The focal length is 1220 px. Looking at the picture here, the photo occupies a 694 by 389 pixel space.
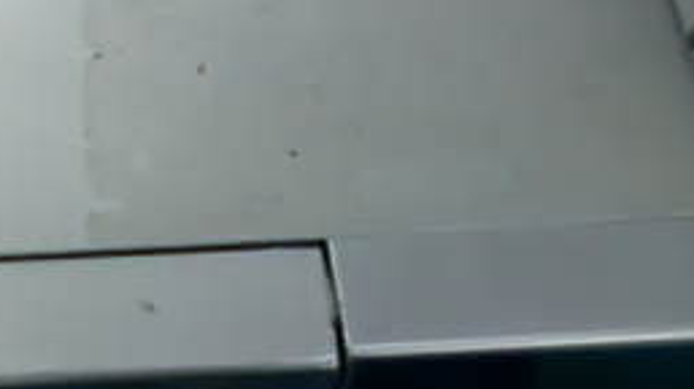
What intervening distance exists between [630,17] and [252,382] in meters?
0.107

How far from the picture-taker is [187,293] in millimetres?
202

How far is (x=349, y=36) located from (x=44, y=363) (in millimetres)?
88

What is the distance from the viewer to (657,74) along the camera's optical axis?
241 millimetres

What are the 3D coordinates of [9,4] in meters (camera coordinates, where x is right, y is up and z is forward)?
(-0.064, 0.037, 0.232)

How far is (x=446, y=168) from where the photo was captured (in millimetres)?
223

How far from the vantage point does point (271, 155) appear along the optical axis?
22.0 cm

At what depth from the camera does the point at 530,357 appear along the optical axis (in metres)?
0.208

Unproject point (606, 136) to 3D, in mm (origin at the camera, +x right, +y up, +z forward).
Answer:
(47, 10, 232)

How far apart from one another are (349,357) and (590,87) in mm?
74

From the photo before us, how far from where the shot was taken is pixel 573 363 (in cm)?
21.2

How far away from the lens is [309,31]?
0.237m

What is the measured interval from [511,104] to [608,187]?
24 millimetres

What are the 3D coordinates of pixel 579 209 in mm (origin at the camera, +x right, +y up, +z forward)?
(41, -3, 222)

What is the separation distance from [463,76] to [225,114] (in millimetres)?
46

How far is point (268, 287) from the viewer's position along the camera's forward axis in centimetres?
20.5

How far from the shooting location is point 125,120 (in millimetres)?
220

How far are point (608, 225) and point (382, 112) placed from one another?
0.045 meters
